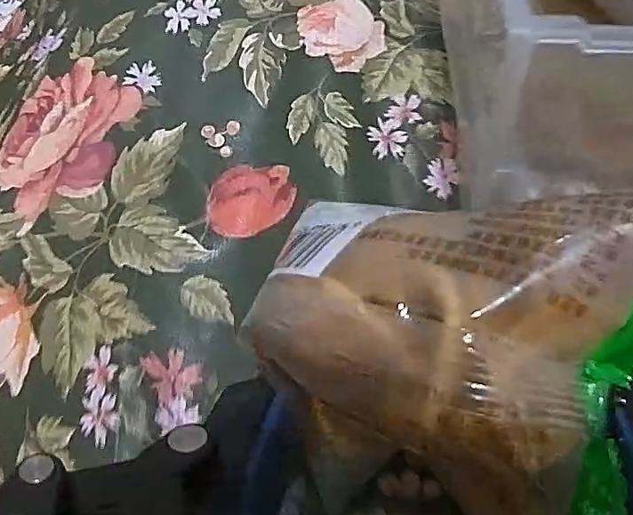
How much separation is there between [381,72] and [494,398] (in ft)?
0.41

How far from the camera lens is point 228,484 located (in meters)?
0.08

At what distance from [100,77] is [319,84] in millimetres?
81

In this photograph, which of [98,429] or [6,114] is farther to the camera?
[6,114]

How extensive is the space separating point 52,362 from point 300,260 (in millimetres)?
89

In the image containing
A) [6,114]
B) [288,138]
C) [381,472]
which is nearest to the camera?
[381,472]

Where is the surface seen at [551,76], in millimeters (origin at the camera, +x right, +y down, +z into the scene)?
(44, -34, 92)

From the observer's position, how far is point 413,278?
0.10 meters

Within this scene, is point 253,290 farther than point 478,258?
Yes

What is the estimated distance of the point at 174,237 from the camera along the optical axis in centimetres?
16.0

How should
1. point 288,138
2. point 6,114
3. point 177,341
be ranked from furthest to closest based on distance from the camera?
point 6,114 → point 288,138 → point 177,341

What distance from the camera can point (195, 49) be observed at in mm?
183

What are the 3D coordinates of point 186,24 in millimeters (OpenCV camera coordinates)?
(-52, -83, 187)

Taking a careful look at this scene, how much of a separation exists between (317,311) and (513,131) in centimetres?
5.7

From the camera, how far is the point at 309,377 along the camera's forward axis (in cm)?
10.2

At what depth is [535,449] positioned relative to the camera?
0.08 meters

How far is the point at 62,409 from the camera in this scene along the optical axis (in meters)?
0.14

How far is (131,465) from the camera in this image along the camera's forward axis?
8.1 cm

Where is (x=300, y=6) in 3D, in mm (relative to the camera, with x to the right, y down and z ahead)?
(-9, -91, 186)

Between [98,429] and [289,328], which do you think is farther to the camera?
[98,429]

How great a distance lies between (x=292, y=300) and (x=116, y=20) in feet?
0.49

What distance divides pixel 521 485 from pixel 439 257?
44 millimetres

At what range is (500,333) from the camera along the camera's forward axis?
0.285 ft
